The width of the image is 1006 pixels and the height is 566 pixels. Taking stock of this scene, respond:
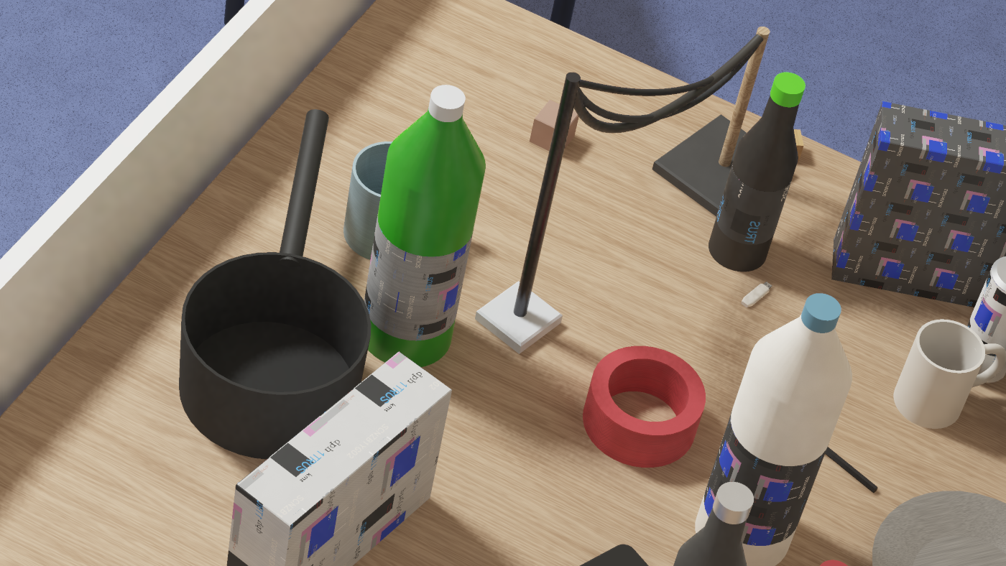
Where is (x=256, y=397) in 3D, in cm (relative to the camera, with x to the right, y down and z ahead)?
(-21.6, 10.0, 222.1)

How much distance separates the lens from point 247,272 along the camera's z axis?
7.665 feet

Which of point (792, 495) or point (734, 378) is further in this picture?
point (734, 378)

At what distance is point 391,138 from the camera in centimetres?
258.8

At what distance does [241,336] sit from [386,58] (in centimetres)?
42.8

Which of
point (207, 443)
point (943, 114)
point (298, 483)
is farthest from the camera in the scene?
point (943, 114)

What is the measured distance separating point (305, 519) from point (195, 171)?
0.542 m

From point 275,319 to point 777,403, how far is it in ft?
1.726

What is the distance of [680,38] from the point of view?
3.978m

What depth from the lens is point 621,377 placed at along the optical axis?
2381 millimetres

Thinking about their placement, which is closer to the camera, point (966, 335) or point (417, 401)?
point (417, 401)

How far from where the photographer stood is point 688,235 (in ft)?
8.387

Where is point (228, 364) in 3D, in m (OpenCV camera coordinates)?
(-0.254, 0.076, 2.350)

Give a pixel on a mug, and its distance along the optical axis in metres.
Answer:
(943, 373), 2.371 metres

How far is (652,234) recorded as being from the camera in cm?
255.0

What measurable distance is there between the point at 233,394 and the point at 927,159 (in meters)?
0.699

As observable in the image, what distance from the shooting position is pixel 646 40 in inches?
156.00

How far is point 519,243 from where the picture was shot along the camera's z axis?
251.5 centimetres
